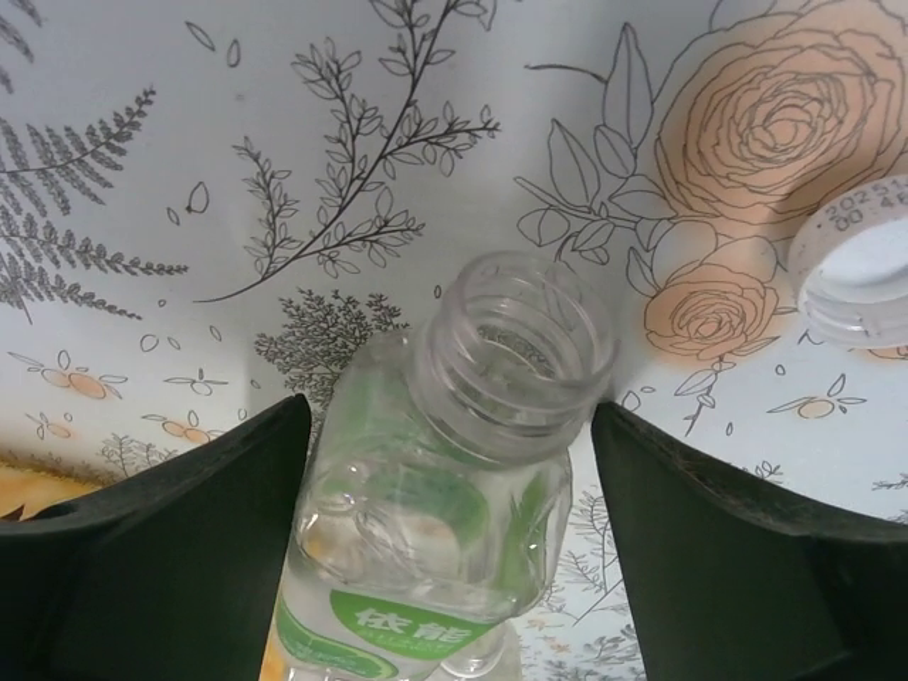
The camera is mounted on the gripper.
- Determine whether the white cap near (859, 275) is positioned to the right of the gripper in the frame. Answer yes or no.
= yes
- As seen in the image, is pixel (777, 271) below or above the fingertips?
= above
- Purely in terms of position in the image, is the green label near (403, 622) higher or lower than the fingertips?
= lower
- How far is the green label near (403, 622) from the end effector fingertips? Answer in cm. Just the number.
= 5.2
